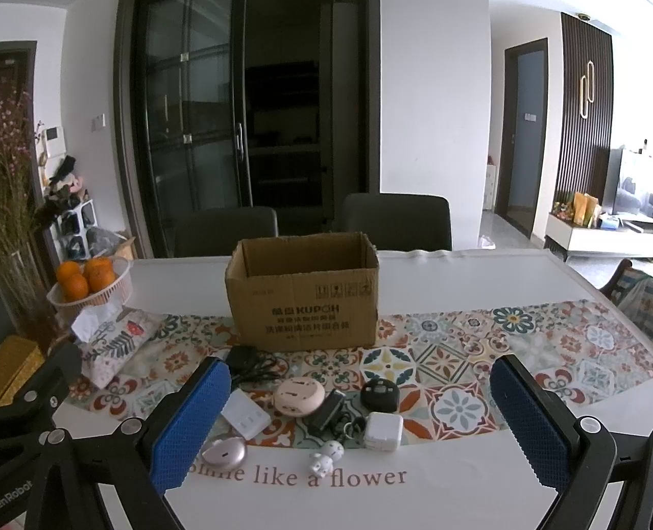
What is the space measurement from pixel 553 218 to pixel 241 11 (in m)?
2.851

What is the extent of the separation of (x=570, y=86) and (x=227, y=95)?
2.696 meters

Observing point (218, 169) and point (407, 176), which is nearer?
point (407, 176)

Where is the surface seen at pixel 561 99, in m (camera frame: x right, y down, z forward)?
(1.991, -1.472, 1.873)

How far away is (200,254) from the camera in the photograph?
3.109 feet

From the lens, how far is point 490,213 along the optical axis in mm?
3535

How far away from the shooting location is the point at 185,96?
1523 mm

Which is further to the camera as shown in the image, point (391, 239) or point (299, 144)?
point (299, 144)

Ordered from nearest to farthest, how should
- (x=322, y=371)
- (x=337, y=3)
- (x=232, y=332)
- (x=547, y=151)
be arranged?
(x=322, y=371) → (x=232, y=332) → (x=337, y=3) → (x=547, y=151)

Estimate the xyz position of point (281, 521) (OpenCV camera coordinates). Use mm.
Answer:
(-59, 281, 259)

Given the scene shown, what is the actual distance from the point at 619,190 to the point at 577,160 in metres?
0.679

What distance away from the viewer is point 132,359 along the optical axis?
0.502 metres

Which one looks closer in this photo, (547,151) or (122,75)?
(122,75)

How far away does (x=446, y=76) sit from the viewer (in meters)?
1.316

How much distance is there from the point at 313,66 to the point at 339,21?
2.852 feet

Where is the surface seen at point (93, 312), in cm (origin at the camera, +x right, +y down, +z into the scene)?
(-42.9, 8.3, 45.5)

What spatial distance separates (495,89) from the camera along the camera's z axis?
2991 mm

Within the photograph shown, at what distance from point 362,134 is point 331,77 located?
385mm

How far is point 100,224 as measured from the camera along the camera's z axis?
1.759m

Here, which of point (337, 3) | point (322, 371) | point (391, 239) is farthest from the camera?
point (337, 3)

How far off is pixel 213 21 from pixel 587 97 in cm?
291.6

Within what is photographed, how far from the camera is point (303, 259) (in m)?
0.595

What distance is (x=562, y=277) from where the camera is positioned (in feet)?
2.199
